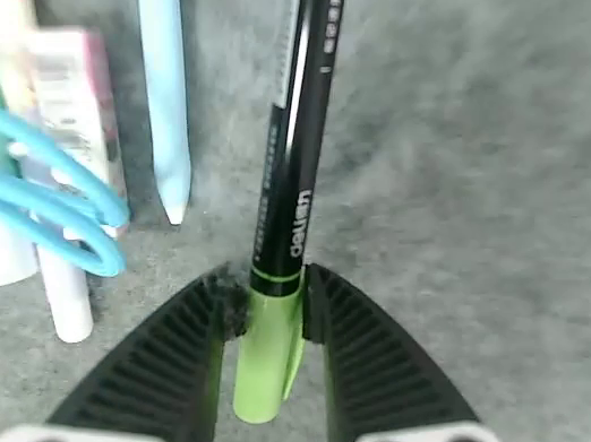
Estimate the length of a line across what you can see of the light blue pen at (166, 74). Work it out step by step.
Actual span: about 1.1 cm
Edge pixels: (145, 76), (185, 73)
Span in pixels = sqrt((185 - 145)^2 + (76 - 73)^2) = 40 px
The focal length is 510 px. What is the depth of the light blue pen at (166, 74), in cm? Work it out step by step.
Depth = focal length * actual span / span in pixels = 510 * 1.1 / 40 = 14.0 cm
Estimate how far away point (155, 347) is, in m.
0.10
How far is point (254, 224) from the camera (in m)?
0.17
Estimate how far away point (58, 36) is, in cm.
13.5
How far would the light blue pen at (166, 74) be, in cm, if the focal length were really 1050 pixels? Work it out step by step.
Depth = focal length * actual span / span in pixels = 1050 * 1.1 / 40 = 28.9 cm
